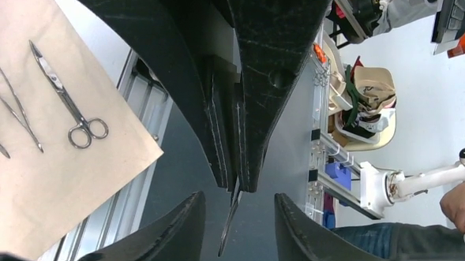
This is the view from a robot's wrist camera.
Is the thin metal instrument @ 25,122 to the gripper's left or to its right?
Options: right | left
left
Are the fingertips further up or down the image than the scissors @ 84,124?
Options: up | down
down
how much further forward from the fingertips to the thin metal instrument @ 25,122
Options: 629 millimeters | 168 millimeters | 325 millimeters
168 millimeters
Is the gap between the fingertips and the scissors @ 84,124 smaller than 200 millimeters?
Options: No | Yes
No
